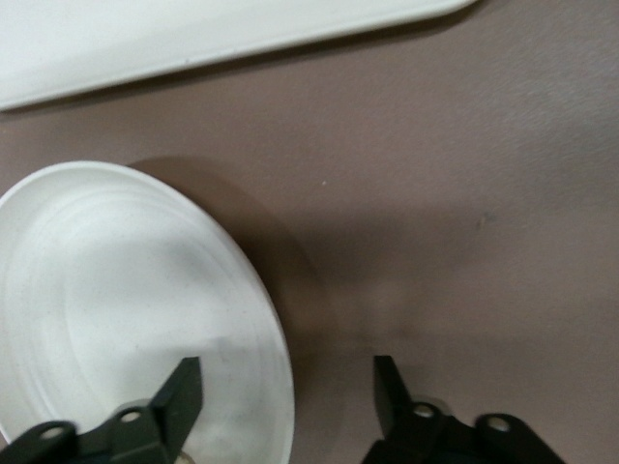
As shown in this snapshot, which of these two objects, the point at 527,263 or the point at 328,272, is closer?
the point at 527,263

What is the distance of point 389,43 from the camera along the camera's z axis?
0.456ft

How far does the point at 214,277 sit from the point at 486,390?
124 mm

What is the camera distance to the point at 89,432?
0.110m

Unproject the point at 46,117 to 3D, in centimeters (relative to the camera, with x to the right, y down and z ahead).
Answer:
(-14.1, -6.2, 19.8)

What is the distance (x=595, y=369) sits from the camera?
0.135 meters

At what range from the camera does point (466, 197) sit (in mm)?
140

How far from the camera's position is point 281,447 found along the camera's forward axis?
159 mm

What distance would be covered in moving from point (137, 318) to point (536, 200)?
191 mm

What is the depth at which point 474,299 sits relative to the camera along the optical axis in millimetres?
145

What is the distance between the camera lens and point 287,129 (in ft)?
0.516

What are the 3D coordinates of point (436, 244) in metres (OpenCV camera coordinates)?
(0.049, 0.004, 0.146)

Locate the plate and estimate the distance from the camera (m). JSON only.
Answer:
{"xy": [116, 290], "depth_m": 0.196}

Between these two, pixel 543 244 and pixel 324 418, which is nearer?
pixel 543 244

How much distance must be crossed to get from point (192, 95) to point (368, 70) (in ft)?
0.261

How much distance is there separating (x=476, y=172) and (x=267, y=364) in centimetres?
11.9

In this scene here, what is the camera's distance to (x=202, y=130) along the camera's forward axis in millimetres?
170

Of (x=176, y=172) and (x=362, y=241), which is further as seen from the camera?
(x=176, y=172)
